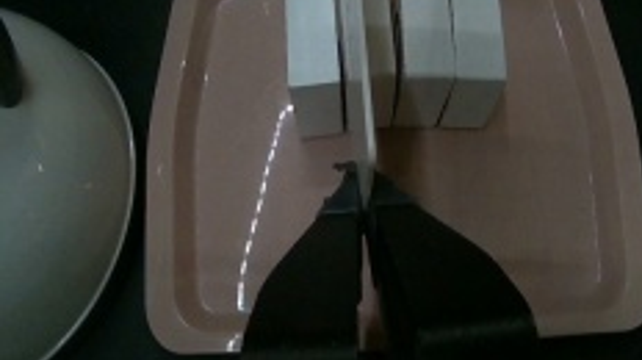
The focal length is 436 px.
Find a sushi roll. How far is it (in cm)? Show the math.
Position in the image: (443, 51)
Edge pixels: (403, 53), (453, 54)
Size in the image = √((453 - 403)² + (54 - 53)²) = 50 px
True size ≈ 2.0 cm
Distance = focal length × true size / size in the image = 436 × 2.0 / 50 = 17.4 cm
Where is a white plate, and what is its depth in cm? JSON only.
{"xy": [43, 211], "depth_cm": 15.5}
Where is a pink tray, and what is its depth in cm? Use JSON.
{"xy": [582, 183], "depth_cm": 19.7}
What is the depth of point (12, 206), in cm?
14.8
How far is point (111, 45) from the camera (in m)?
0.22
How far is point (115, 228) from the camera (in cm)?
17.9
